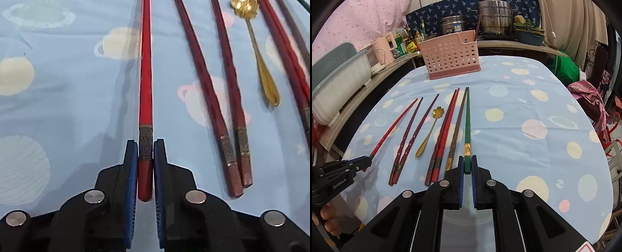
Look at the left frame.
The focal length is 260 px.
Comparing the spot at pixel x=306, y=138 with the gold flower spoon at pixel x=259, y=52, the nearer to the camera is the spot at pixel x=306, y=138.
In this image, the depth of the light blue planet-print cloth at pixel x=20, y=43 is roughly 17.6 centimetres.
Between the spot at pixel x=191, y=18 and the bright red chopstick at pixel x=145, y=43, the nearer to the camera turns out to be the bright red chopstick at pixel x=145, y=43.
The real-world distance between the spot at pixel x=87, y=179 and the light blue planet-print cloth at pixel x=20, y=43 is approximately 12.1 centimetres.
